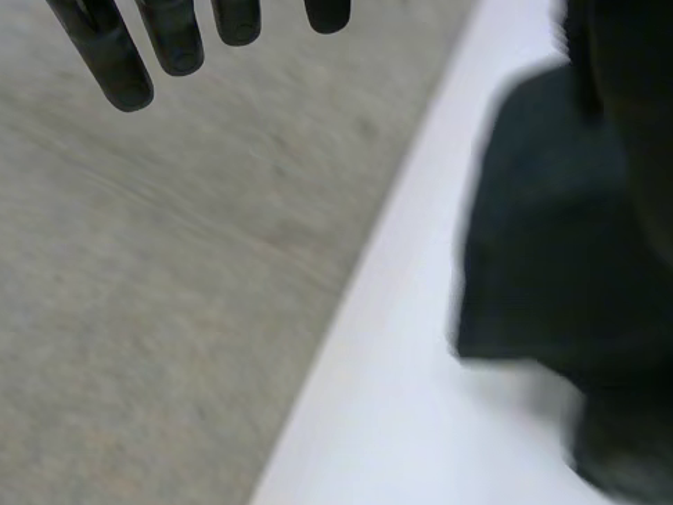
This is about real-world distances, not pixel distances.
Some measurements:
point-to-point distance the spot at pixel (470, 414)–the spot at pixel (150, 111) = 21 inches
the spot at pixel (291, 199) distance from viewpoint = 28 inches
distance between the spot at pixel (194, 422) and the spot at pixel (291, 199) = 12 inches
